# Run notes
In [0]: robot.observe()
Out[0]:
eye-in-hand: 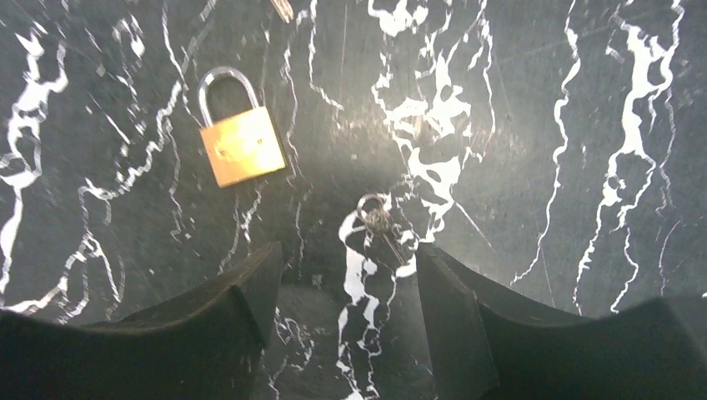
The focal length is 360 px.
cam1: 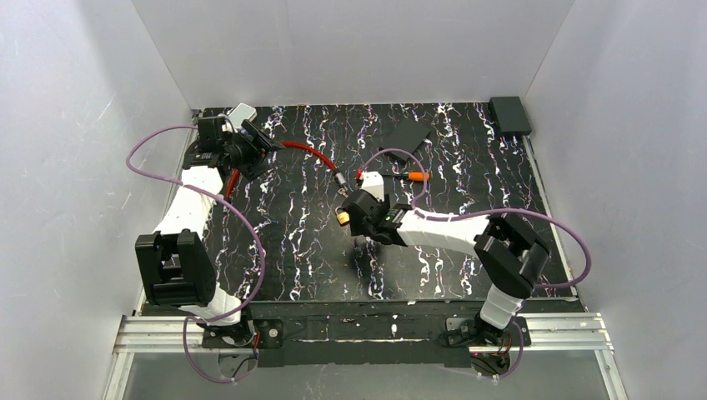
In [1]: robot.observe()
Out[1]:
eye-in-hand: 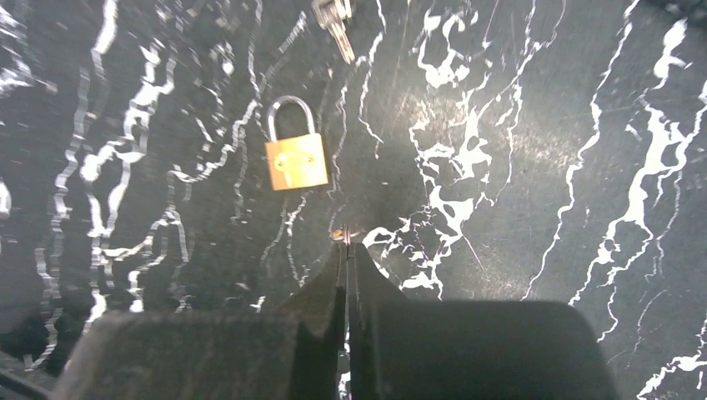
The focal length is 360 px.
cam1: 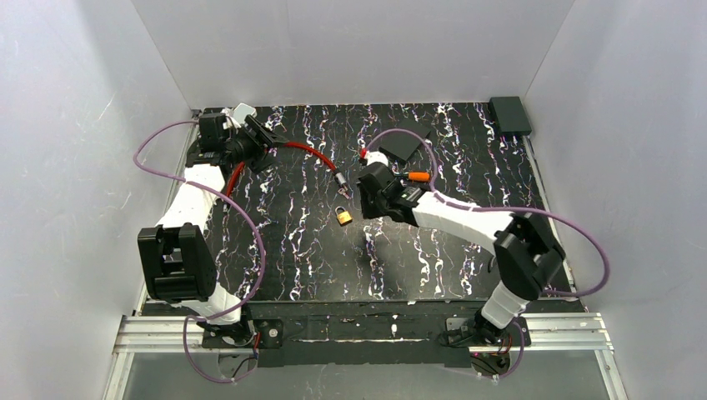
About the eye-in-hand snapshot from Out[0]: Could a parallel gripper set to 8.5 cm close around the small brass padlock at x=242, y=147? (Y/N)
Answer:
Y
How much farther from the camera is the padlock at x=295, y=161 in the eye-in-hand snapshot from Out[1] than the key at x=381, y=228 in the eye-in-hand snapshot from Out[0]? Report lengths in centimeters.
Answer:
3.0
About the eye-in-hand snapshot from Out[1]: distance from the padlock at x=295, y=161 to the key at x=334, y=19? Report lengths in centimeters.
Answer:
8.9
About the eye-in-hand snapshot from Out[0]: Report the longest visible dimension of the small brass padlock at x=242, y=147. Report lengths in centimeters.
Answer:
6.2
